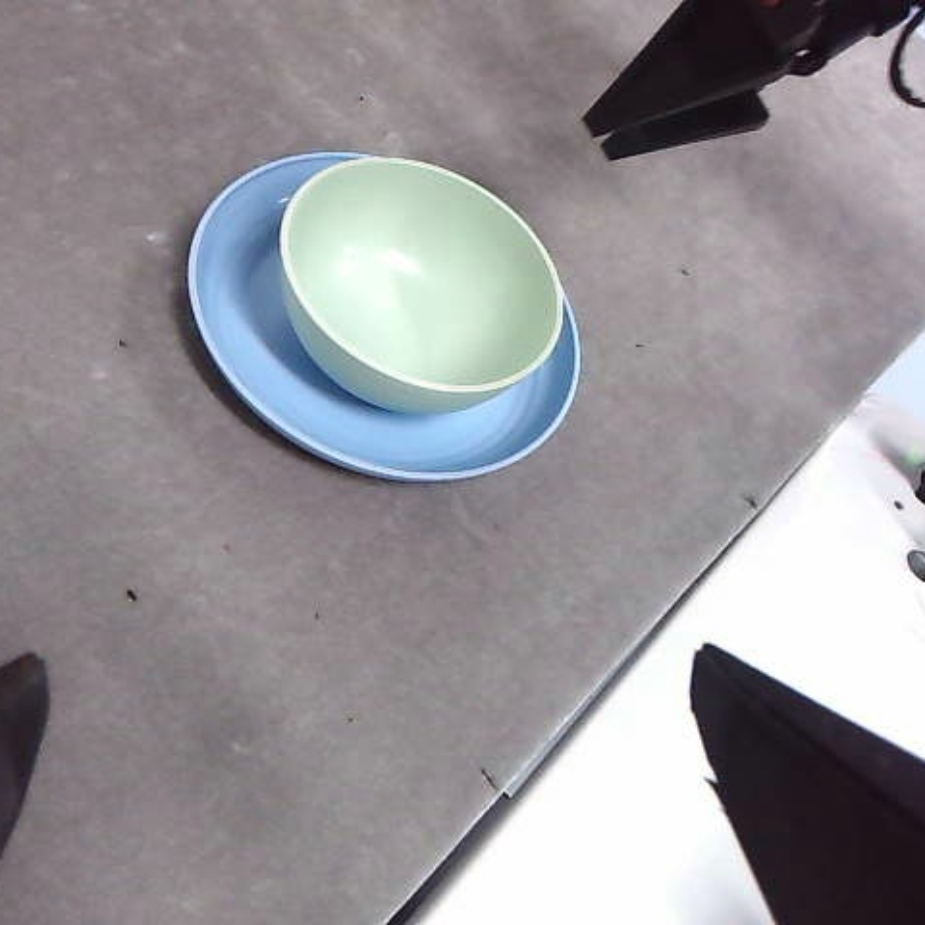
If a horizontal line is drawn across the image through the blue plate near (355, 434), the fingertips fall below it.
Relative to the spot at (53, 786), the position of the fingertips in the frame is higher.
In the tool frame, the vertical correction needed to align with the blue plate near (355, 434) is 0.06 m down.
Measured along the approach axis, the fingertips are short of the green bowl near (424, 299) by 0.36 m.
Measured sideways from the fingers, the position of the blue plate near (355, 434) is 0.01 m to the left.
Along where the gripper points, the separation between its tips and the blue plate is 0.28 m.
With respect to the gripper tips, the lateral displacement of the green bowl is 0.03 m to the right.
